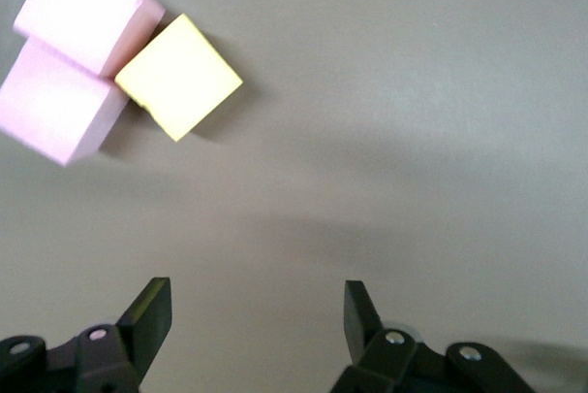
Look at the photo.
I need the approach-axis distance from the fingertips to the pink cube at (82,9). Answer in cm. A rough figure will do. ~9 cm.
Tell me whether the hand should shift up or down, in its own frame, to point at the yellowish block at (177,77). Up.
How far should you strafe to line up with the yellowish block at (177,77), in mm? 60 mm left.
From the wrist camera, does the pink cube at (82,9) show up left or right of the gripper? Left.
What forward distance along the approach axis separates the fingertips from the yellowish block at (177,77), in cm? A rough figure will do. ~10 cm.
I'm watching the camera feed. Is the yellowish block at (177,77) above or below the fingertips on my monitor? Above.
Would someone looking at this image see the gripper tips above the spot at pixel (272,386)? Yes.
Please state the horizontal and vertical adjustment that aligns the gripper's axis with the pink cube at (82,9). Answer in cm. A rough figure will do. 12 cm left; 15 cm up.
